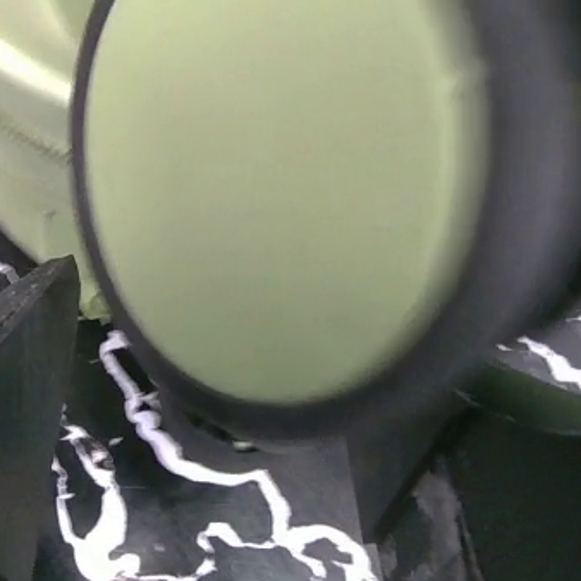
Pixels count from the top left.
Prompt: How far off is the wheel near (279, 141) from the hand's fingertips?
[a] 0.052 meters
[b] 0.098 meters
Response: b

